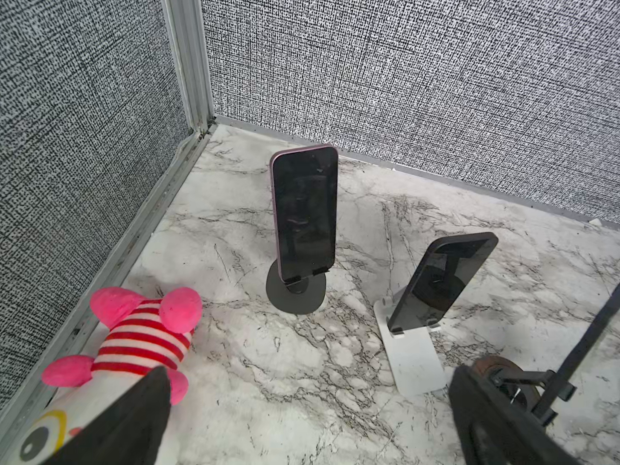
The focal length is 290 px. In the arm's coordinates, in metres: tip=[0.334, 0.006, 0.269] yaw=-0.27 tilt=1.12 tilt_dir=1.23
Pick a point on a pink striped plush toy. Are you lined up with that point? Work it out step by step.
Pink striped plush toy: at (144, 338)
Spot straight below the gripper: (268, 429)
Offset right in the image: about -0.124 m
Offset up in the image: about 0.063 m
Image right, in the arm's axes = (cos(yaw), sin(yaw)) = (cos(-0.27), sin(-0.27)) = (0.964, -0.267)
Image up, in the arm's axes = (-sin(yaw), cos(yaw)) = (0.267, 0.964)
Move = offset right * image right + offset up * image up = -0.124 * (0.964, -0.267) + 0.063 * (0.267, 0.964) = (-0.103, 0.094) m
Target = tip + move = (0.334, 0.006) + (-0.103, 0.094) = (0.231, 0.100) m
Distance to move = sqrt((-0.103)^2 + 0.094^2) = 0.139 m
Lined up (within 0.02 m)? 0.139 >= 0.02, so no
